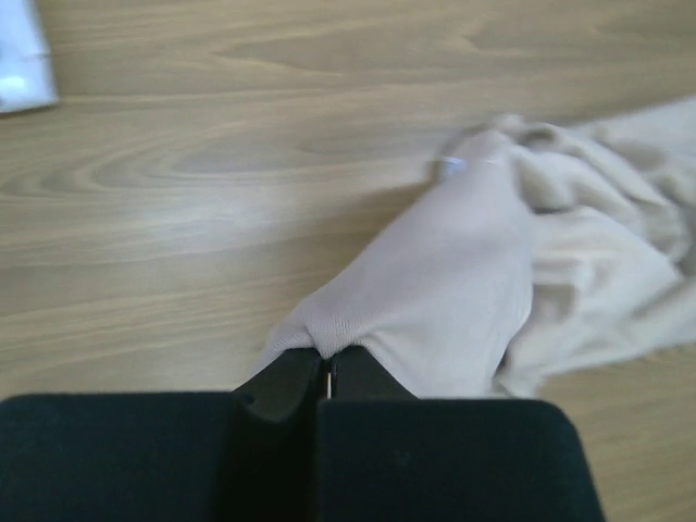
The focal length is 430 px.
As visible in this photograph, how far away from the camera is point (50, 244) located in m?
0.309

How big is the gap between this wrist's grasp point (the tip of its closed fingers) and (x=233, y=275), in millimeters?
197

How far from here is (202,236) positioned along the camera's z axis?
12.66 inches

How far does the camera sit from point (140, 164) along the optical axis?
1.022 feet

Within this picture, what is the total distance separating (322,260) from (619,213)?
23.5cm

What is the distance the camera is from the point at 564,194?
31.9cm

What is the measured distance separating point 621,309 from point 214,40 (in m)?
0.369

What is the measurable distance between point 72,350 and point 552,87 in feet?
1.412

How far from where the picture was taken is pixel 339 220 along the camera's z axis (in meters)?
0.333

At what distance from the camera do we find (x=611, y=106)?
0.351 meters

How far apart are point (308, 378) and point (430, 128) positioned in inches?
11.42

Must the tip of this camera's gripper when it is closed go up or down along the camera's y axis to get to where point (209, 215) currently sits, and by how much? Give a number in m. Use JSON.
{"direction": "up", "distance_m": 0.057}

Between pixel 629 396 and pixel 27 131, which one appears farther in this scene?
pixel 629 396

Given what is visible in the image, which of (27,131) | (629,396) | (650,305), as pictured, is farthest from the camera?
(629,396)

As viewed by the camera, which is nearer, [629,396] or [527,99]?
[527,99]

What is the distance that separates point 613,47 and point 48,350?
50.7 centimetres

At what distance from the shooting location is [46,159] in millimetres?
304

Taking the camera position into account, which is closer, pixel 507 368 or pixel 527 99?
pixel 507 368

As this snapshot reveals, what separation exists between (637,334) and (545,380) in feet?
0.265

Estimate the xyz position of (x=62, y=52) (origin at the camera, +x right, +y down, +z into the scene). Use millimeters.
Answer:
(-204, -151, 298)

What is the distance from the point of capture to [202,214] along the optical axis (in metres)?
0.320

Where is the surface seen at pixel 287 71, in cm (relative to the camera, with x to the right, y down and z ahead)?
(-4.7, -14.6, 31.8)

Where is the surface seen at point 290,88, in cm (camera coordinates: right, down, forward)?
(-4.5, -13.4, 31.9)

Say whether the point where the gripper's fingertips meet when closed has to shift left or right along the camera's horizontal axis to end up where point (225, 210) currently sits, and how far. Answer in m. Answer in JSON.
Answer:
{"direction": "left", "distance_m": 0.088}

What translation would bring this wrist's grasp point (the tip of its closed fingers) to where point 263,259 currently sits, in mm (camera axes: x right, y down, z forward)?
(-61, -24, 180)

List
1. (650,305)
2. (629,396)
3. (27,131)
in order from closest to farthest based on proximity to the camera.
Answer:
(27,131)
(650,305)
(629,396)

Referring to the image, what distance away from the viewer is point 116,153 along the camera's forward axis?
0.309m
